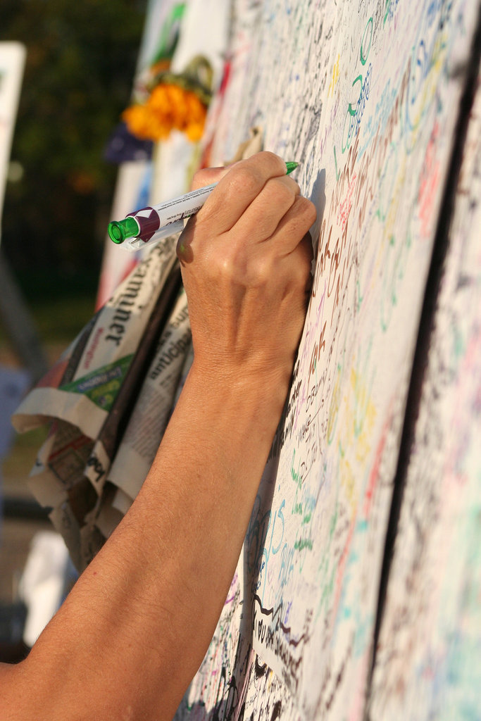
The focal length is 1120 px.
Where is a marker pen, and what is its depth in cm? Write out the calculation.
Pixel: (161, 218)
Edge pixels: (113, 240), (294, 162)
Size in pixels = sqrt((294 - 113)^2 + (240 - 162)^2) = 197 px
Actual size: about 10.4 cm
Depth = focal length * actual size / size in pixels = 1120 * 10.4 / 197 = 59.1 cm
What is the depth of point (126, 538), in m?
0.553
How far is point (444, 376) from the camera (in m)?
0.421
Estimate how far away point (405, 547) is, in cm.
42.5
